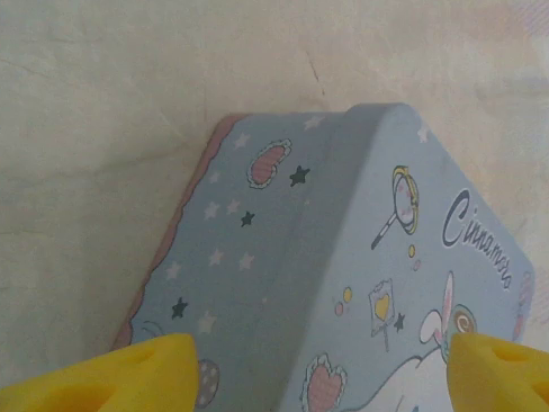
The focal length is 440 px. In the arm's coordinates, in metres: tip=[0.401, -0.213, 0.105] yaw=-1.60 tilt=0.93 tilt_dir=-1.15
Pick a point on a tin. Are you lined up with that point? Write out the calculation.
Tin: at (348, 256)
Where the gripper would land if it went straight down: (267, 335)
Gap right in the picture ~ 0.018 m
Gap up in the picture ~ 0.018 m
Picture right, in the arm's axes = (cos(yaw), sin(yaw)) = (cos(-1.60), sin(-1.60)) = (-0.029, -1.000)
Picture up, in the arm's axes = (-sin(yaw), cos(yaw)) = (1.000, -0.029)
Move = gap right * picture right + gap up * picture up = 0.018 * (-0.029, -1.000) + 0.018 * (1.000, -0.029) = (0.017, -0.019) m
New position = tip + move = (0.401, -0.213) + (0.017, -0.019) = (0.418, -0.232) m
Length of the move = sqrt(0.017**2 + (-0.019)**2) = 0.025 m
Lined up (within 0.02 m)? 0.025 >= 0.02, so no
